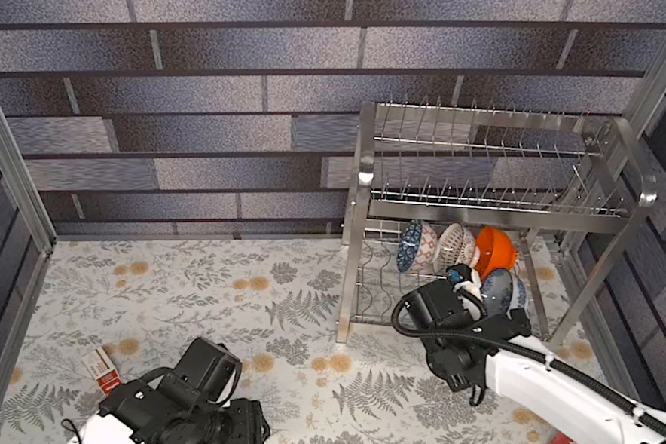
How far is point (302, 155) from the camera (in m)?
1.126
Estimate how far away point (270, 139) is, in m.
1.086
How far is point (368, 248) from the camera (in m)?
1.205
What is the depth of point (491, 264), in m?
1.058
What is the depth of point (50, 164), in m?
1.116
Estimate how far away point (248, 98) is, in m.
1.016
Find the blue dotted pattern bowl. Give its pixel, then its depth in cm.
(412, 234), 115.9 cm
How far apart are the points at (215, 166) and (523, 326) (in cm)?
67.9
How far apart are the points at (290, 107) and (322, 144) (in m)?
0.103
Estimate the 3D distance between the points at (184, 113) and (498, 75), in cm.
58.1
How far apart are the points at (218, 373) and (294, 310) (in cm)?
49.1
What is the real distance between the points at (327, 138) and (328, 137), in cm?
0.3
